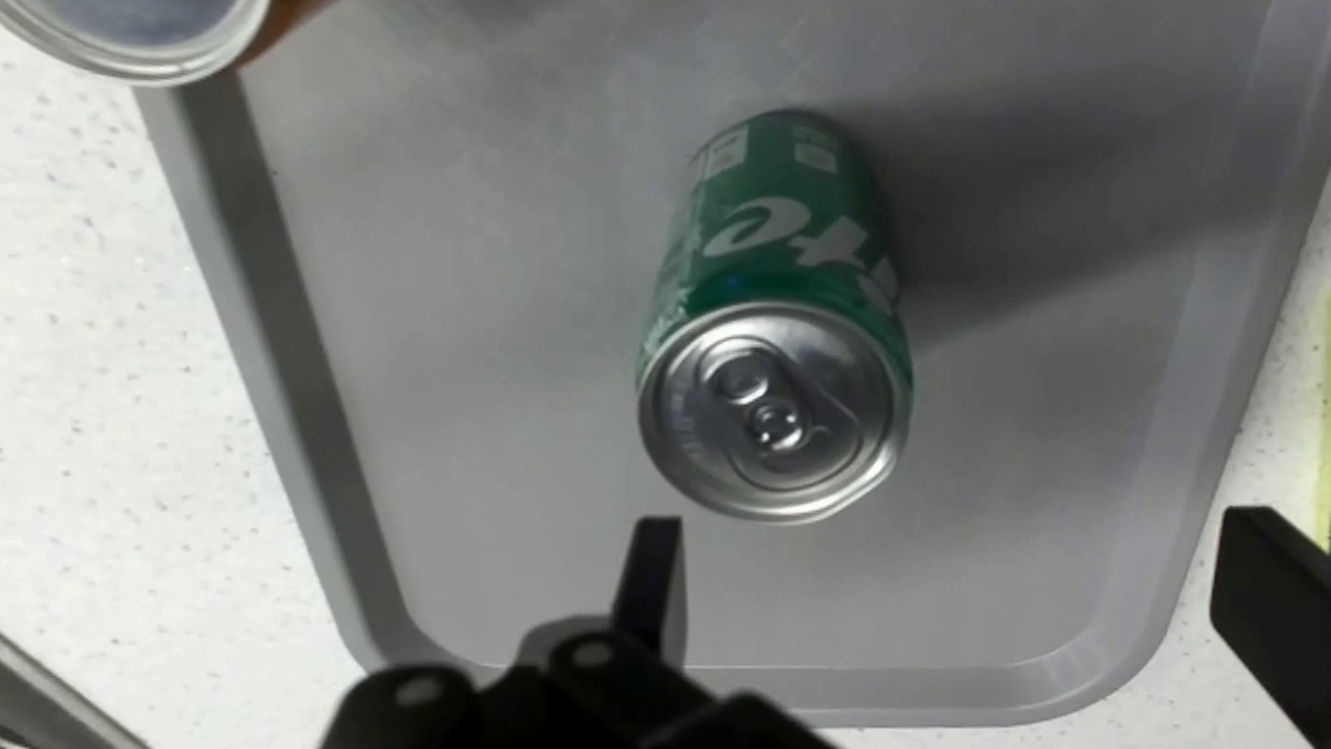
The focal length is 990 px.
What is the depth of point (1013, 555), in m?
0.364
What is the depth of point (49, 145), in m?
0.273
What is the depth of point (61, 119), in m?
0.269
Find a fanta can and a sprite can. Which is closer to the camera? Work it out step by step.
Fanta can: at (160, 18), depth ≈ 15.2 cm
Sprite can: at (790, 262), depth ≈ 19.1 cm
Comparison: 15.2 < 19.1
Closer to the camera: fanta can
